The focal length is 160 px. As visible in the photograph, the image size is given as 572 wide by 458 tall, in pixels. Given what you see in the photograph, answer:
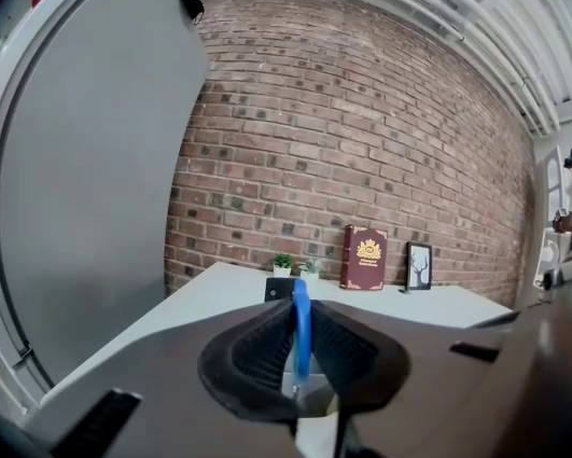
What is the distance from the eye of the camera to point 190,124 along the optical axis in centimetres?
54.7

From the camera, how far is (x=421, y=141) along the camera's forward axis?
1.814ft

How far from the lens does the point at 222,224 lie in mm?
592

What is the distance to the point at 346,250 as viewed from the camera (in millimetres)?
551

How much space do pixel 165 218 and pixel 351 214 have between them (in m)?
0.681

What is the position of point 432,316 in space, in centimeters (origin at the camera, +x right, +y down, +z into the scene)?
(44.7, 28.2, 36.1)

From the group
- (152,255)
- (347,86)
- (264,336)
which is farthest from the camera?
(347,86)

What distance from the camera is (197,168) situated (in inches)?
22.36

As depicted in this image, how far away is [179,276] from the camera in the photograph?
0.615 meters

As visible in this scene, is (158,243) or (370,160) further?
(370,160)

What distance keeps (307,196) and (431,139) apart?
27.68 inches

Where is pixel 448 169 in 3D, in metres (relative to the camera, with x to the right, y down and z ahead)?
(0.823, -0.295, 0.567)

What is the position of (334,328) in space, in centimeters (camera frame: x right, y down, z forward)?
(2.4, 5.1, 7.5)

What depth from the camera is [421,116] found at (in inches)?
21.15

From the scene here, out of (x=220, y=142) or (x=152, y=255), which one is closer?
(x=152, y=255)

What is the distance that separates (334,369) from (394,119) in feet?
2.843

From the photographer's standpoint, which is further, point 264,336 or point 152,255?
point 152,255

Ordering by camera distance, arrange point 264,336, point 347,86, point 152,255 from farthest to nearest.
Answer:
point 347,86, point 152,255, point 264,336

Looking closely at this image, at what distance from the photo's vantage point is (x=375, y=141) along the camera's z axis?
21.90 inches

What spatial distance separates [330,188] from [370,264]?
12.44 inches

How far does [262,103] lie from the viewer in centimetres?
54.0

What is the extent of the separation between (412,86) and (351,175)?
65.4 cm

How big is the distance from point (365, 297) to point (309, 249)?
26.1 centimetres
